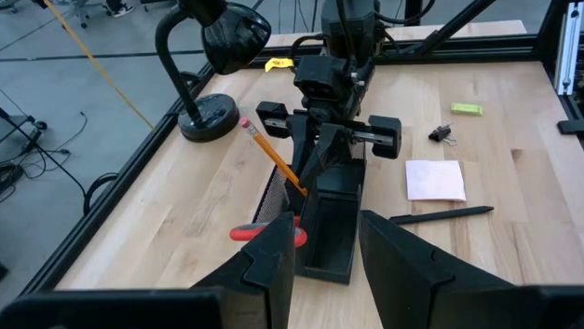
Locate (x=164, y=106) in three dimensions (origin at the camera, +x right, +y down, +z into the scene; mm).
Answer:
(-1011, -458, 2402)

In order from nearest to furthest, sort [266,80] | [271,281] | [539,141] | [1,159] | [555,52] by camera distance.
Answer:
[271,281]
[539,141]
[555,52]
[266,80]
[1,159]

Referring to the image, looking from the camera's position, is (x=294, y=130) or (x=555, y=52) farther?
(x=555, y=52)

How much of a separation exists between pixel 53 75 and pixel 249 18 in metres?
3.754

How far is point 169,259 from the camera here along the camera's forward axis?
1.437ft

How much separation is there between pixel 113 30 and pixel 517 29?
14.518ft

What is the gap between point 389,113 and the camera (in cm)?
55.9

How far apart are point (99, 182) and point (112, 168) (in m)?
0.544

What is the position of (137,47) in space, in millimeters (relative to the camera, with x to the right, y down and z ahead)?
(-1680, -1265, 3289)

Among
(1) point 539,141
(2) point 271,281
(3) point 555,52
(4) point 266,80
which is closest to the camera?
(2) point 271,281

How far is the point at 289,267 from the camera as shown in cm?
8.5

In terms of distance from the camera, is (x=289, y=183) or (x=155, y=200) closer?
(x=289, y=183)

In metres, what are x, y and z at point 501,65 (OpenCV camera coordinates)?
(0.416, -0.196, 0.589)

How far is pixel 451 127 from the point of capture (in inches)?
19.90

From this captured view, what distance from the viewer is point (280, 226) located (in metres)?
0.091

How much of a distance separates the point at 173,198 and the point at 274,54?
0.457m

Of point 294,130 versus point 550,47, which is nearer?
point 294,130

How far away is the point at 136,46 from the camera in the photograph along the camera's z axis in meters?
3.334

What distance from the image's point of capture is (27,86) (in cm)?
317.8

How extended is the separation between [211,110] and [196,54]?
102.16 inches

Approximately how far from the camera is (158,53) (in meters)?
0.538

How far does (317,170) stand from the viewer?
1.106ft

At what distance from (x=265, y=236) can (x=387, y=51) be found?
67.8 centimetres
